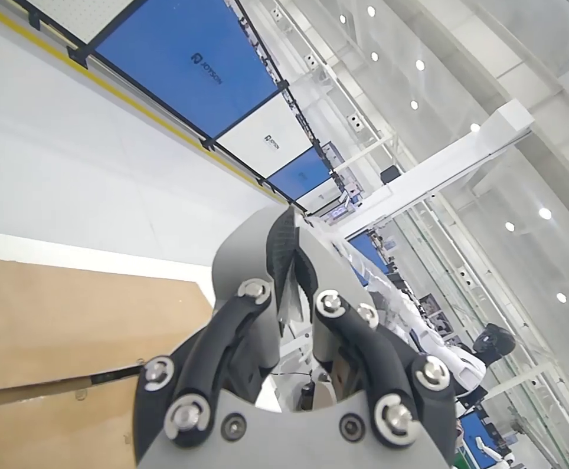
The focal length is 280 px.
[request] From the camera's point of view, is the spot at pixel <527, 292> or the spot at pixel <46, 238> farther away?
[reply] The spot at pixel <527, 292>.
[request] Which is further into the scene, the spot at pixel <349, 12> or the spot at pixel <552, 402>?
[reply] The spot at pixel <349, 12>.
[request] So how far is the spot at pixel <139, 360> from the spot at pixel <527, 292>, in centimetres?
[reply] 1018 centimetres.
[request] From where this photo was taken, how far away is the spot at pixel <41, 187>, in centimetres?
[reply] 116 centimetres.
[request] Judging from the image, how far is the spot at pixel <552, 402> from the spot at pixel <240, 109>, in centimetres?
[reply] 1046 centimetres.
[request] Is the spot at pixel <139, 360> at less than 50 centimetres from the camera?
[reply] Yes.
[request] Depth reading at the spot at pixel <240, 109>, in centimetres?
[reply] 291 centimetres.
[request] Can you estimate how far the spot at pixel <41, 187> is from the spot at pixel <46, 238>, in centimetres?
[reply] 25 centimetres.
